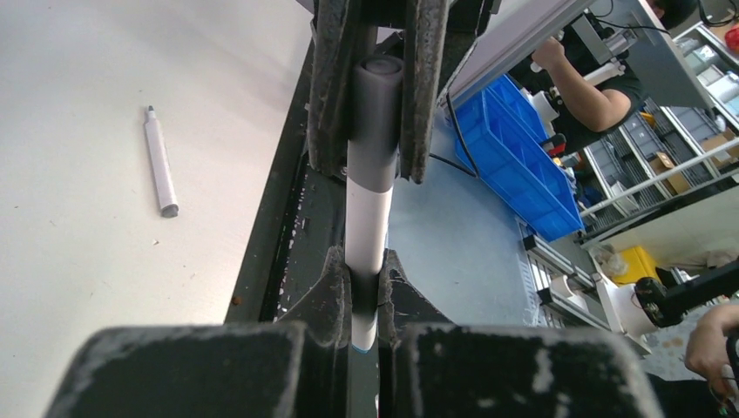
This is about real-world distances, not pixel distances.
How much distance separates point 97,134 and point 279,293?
19.7 centimetres

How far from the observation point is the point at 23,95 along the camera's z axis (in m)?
0.276

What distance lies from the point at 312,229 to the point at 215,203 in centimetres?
10.3

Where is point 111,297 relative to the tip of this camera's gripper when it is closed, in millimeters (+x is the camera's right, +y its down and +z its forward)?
(-175, 41, 102)

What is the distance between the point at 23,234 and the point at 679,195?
182.71 inches

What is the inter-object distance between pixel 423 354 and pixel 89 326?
0.281m

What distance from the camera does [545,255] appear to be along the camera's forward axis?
30.94 inches

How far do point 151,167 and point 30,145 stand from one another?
77mm

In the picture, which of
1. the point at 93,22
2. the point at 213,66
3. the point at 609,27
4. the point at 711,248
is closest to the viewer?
the point at 93,22

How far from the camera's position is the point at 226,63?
441mm

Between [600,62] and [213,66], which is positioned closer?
[213,66]

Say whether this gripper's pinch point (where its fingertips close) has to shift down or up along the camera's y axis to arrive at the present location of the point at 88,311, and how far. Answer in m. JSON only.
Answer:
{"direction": "down", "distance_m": 0.047}

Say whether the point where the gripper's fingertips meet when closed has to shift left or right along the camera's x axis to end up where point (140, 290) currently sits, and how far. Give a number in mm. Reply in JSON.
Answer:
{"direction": "left", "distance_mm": 163}

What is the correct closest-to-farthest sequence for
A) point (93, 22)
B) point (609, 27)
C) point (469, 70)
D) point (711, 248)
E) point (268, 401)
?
point (268, 401) < point (93, 22) < point (469, 70) < point (609, 27) < point (711, 248)

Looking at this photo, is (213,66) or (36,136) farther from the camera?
(213,66)

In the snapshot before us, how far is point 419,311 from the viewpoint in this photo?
0.274 ft

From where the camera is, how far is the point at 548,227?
83.8 cm

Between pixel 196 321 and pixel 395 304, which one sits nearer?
pixel 395 304

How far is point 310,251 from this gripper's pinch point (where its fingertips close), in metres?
0.244

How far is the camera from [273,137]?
0.435m

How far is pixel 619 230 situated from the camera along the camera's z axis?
386.3 centimetres

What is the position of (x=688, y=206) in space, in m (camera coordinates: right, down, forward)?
(3.023, -0.037, 3.529)

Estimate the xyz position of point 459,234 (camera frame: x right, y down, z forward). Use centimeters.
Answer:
(14.4, 3.9, 61.4)

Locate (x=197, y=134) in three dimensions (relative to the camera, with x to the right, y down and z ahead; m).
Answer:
(-0.170, -0.074, 0.363)

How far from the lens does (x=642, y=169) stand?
12.736ft

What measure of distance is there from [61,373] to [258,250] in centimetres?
16.5

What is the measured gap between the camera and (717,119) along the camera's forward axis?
143.30 inches
